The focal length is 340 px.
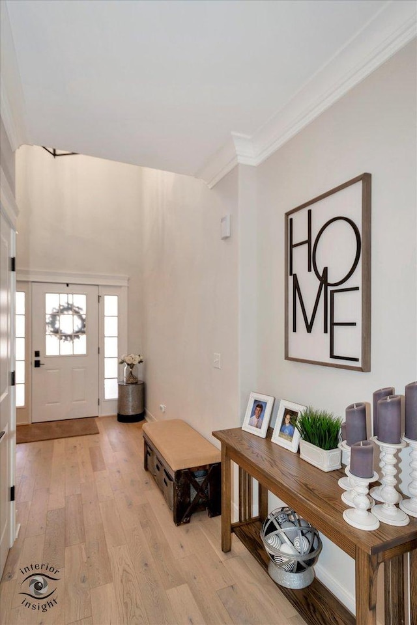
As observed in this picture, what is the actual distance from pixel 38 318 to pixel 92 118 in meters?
3.47

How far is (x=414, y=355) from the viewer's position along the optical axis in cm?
130

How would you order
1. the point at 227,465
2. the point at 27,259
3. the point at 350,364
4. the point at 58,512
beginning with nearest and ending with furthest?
1. the point at 350,364
2. the point at 227,465
3. the point at 58,512
4. the point at 27,259

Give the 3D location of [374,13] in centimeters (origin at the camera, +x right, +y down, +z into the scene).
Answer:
(66, -119, 134)

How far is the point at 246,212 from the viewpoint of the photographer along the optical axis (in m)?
2.34

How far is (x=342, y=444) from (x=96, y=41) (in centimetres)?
199

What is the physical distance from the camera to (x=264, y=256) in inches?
89.2

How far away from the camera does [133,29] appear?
55.7 inches

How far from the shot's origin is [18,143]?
2.23 metres

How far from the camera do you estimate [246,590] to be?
1.79 meters

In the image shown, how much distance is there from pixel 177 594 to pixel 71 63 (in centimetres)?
272

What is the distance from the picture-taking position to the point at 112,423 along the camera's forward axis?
15.7 feet

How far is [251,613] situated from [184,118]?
2.70m

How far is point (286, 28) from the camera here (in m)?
1.42

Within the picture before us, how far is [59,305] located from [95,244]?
1.07 m

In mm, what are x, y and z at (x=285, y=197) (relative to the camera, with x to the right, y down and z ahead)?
(471, -702, 2057)

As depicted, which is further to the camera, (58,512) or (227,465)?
(58,512)

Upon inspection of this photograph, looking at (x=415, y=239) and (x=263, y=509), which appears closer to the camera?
(x=415, y=239)

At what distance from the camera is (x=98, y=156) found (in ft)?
8.23

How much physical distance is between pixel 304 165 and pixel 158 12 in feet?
3.27

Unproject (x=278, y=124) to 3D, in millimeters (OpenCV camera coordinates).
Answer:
(422, -1136, 2029)

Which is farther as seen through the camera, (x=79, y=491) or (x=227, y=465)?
(x=79, y=491)

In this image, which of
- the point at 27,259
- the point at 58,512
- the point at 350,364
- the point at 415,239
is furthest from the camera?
the point at 27,259
